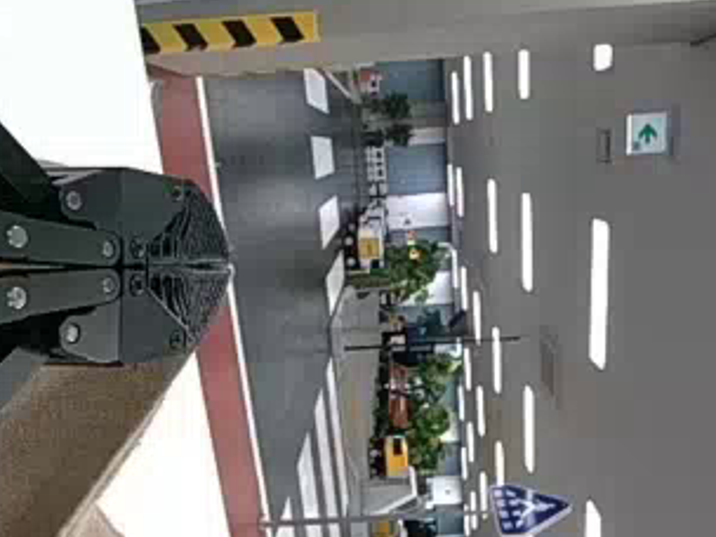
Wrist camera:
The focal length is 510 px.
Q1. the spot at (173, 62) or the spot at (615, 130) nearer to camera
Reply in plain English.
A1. The nearer to the camera, of the spot at (173, 62) and the spot at (615, 130), is the spot at (173, 62).

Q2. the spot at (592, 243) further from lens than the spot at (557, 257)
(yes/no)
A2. no

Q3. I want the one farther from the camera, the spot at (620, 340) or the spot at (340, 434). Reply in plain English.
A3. Seen from the camera, of the spot at (620, 340) and the spot at (340, 434) the further one is the spot at (340, 434).

